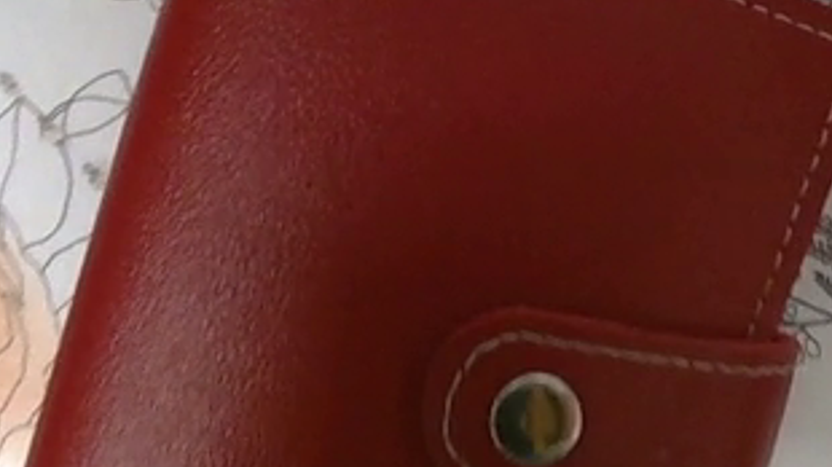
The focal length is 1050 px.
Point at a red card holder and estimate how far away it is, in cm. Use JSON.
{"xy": [476, 162], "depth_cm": 11.1}
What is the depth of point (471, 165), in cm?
11.1
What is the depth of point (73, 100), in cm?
12.9
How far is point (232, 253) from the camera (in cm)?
11.1
